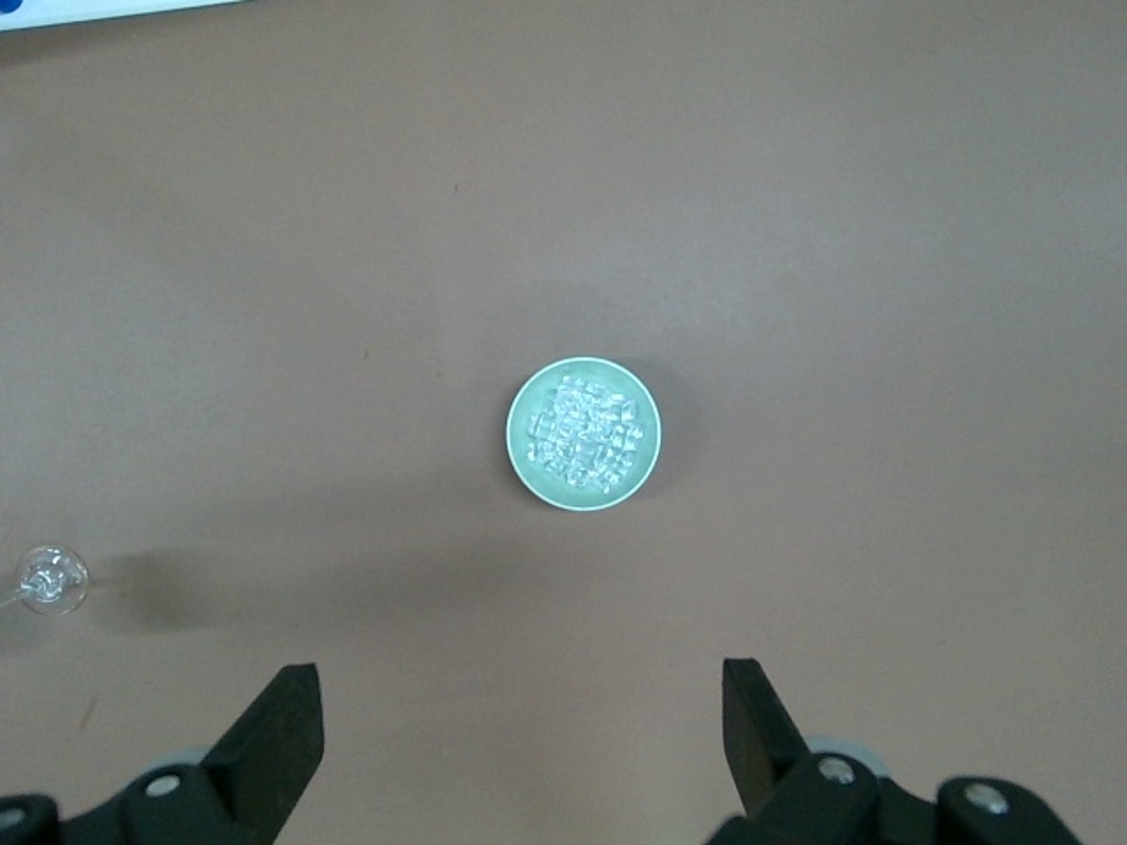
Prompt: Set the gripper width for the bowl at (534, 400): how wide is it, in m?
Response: 0.137 m wide.

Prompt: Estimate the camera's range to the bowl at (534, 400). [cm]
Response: 62.0 cm or so.

